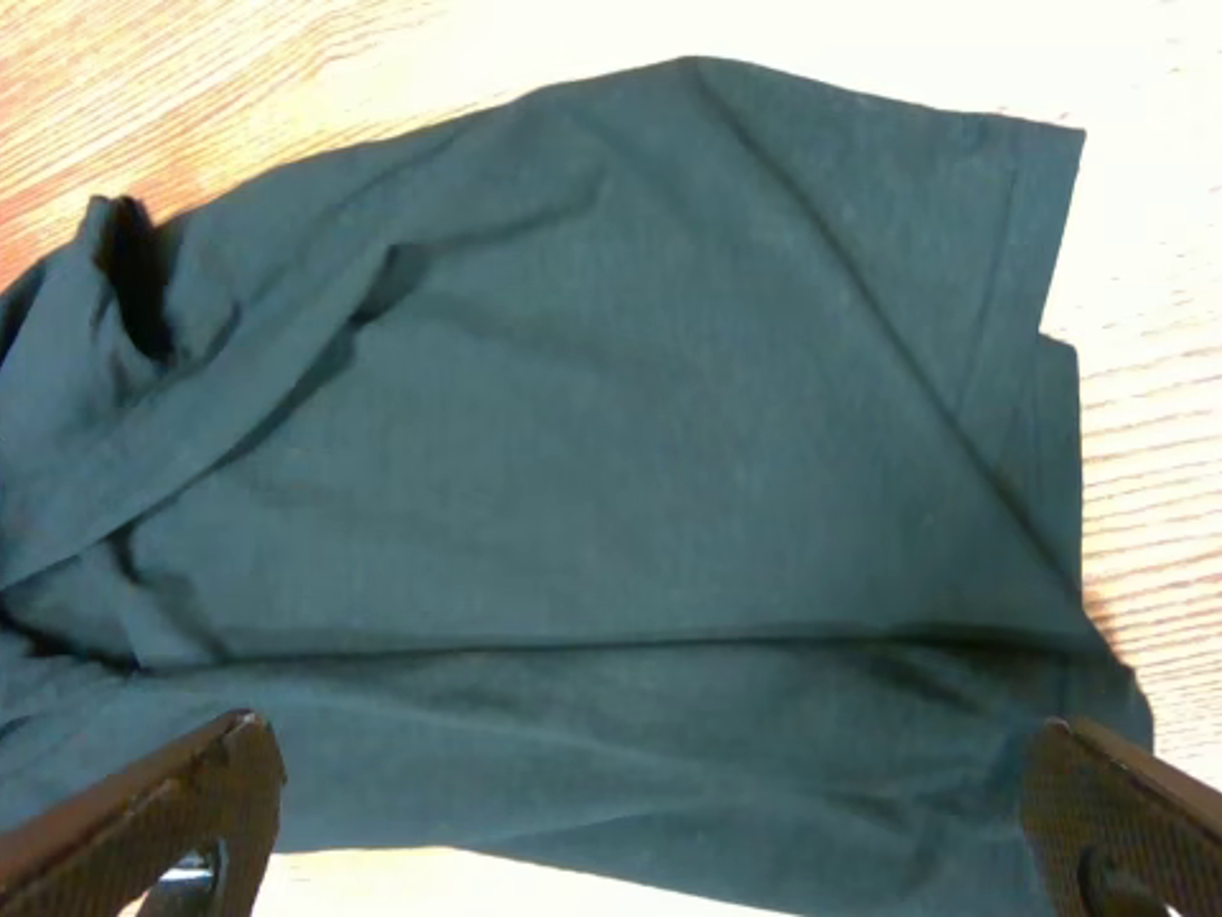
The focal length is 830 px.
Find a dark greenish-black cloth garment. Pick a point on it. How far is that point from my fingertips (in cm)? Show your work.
Where the fingertips would meet: pixel (647, 758), depth ≈ 9.5 cm
Dark greenish-black cloth garment: pixel (518, 457), depth ≈ 33.1 cm
Ahead = object depth − fingertip depth = 33.1 − 9.5 = 23.6 cm
Right of the fingertips ≈ -5.2 cm
Down from the fingertips ≈ -3.4 cm
Total distance = √(ahead² + right² + down²) = √(23.6² + (-5.2)² + (-3.4)²) = 24.4 cm
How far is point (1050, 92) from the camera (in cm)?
27.0
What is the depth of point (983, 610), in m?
0.286
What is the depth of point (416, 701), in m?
0.352
